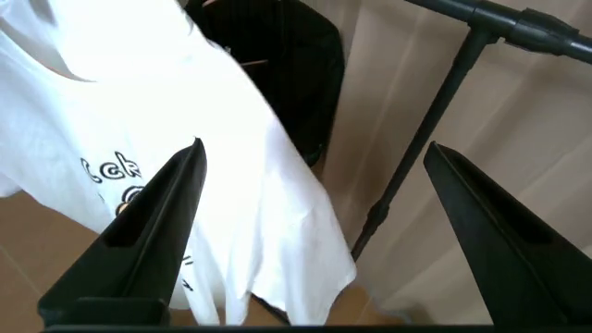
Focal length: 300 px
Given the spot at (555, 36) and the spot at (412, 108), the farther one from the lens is the spot at (412, 108).
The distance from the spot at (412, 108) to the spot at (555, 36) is 43.1 cm.
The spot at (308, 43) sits 69.1 cm from the camera.
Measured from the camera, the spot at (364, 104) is 77.3 cm away.
